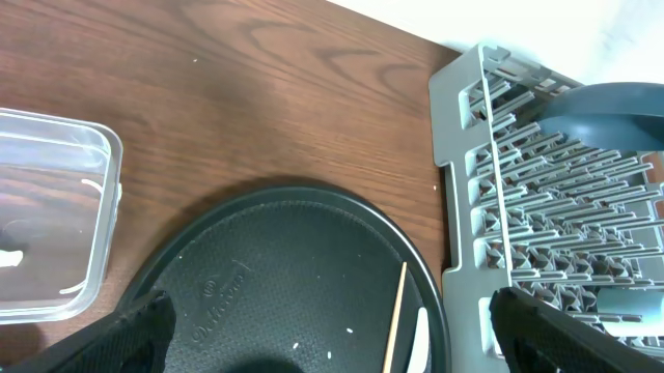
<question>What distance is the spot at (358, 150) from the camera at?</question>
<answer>Approx. 45.3 centimeters.</answer>
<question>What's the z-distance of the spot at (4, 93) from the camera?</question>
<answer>Approx. 30.1 centimeters.</answer>
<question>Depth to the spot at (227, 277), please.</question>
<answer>Approx. 33.7 centimeters.</answer>
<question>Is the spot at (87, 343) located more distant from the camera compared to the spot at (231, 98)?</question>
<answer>No.</answer>
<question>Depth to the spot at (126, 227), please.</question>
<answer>Approx. 31.2 centimeters.</answer>
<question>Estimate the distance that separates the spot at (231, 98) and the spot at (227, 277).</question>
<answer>Approx. 20.3 centimeters.</answer>
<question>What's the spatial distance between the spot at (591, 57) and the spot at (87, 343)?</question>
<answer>Approx. 80.6 centimeters.</answer>
